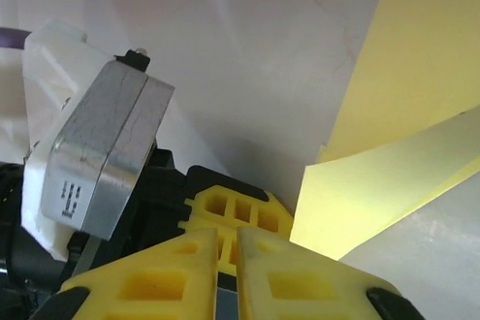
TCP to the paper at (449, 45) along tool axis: 0.051 metres
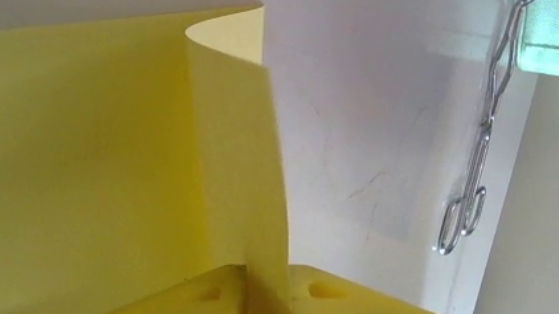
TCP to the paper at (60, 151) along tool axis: 0.022 metres
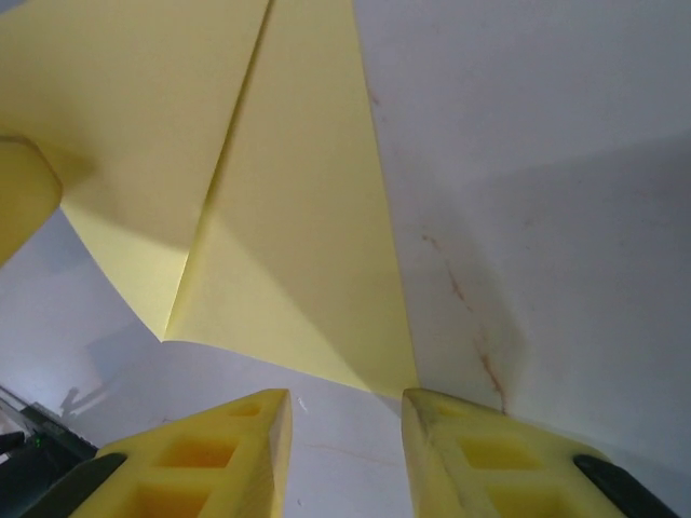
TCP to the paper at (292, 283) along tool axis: 0.018 metres
